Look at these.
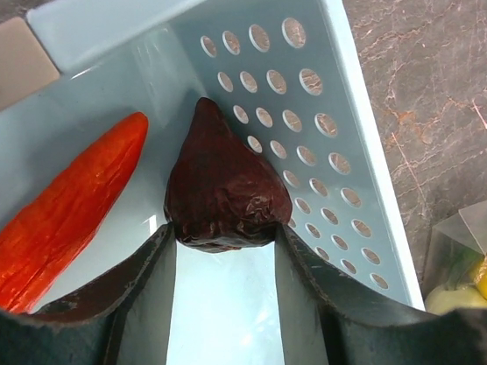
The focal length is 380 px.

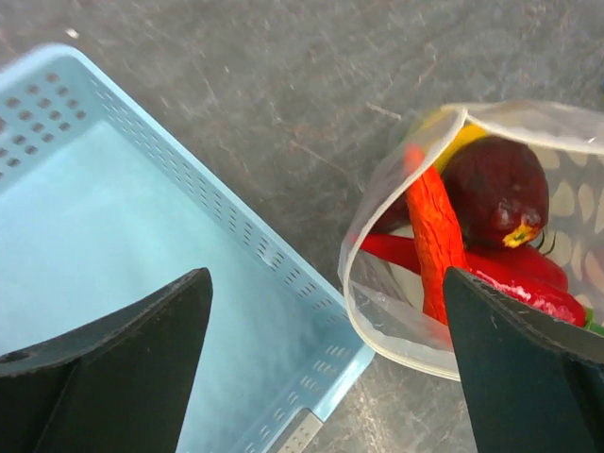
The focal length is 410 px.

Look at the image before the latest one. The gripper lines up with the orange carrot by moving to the left.
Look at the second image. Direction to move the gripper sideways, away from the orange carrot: left.
